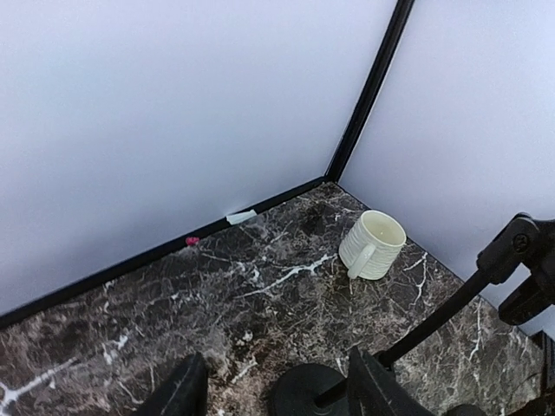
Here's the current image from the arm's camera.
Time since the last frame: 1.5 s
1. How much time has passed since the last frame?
1.5 s have passed since the last frame.
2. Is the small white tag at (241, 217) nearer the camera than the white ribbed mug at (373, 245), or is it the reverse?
The white ribbed mug
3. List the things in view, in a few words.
White mug, marble-patterned surface, white panels, black stand, small white and red bits
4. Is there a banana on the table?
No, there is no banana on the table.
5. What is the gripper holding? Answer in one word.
Nothing
